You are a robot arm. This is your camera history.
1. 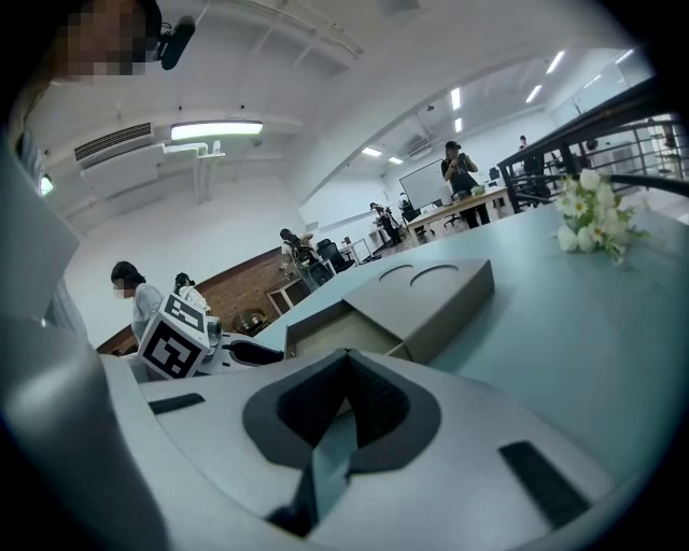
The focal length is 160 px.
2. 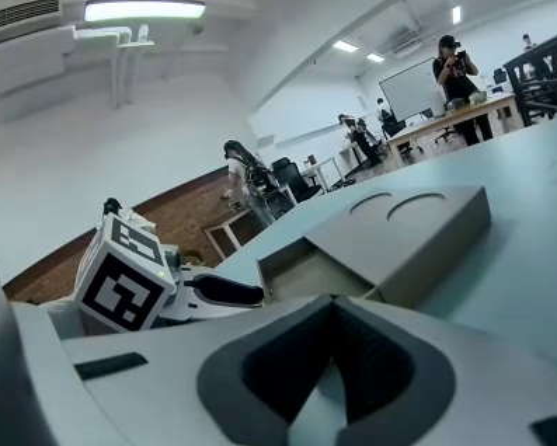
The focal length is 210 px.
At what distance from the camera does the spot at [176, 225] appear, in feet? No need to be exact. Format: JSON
{"answer_ft": 9}

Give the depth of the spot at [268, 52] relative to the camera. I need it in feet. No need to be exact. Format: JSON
{"answer_ft": 8}

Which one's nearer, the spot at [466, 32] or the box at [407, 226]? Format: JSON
{"answer": "box at [407, 226]"}

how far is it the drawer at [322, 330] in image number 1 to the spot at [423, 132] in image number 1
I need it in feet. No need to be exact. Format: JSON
{"answer_ft": 23}

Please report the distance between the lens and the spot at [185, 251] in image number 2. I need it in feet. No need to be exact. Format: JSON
{"answer_ft": 9}

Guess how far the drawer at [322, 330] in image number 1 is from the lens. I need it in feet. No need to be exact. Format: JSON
{"answer_ft": 1}

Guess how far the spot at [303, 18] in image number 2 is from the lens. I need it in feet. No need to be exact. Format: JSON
{"answer_ft": 6}

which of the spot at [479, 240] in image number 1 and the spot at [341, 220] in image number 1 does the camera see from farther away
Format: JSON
{"answer": "spot at [341, 220] in image number 1"}

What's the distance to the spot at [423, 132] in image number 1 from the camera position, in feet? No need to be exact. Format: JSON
{"answer_ft": 14}

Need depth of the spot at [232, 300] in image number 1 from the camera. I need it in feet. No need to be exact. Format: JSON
{"answer_ft": 8}

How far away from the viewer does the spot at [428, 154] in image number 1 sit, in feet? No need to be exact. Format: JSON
{"answer_ft": 16}

